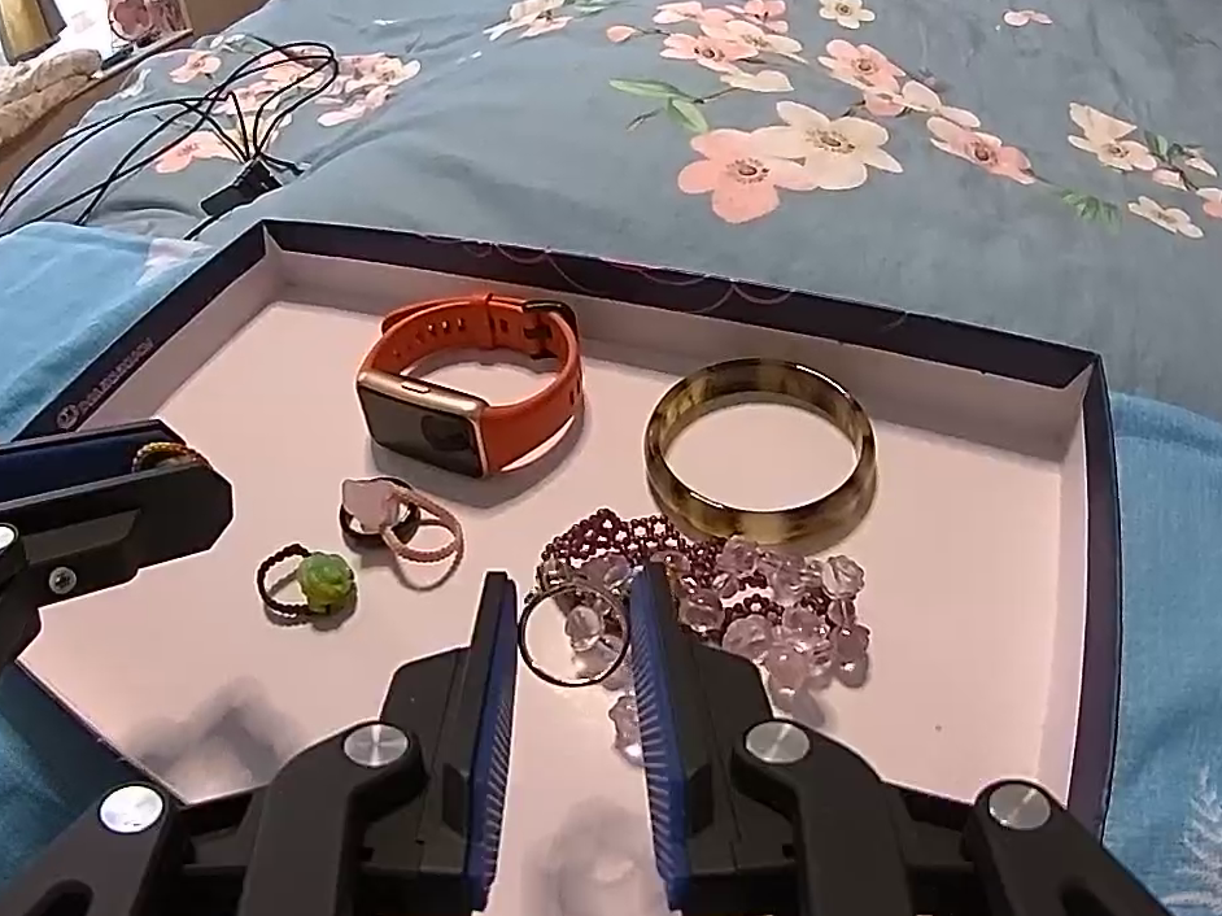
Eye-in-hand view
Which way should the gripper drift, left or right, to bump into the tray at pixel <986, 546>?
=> right
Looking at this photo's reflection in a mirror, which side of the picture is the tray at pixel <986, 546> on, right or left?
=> left
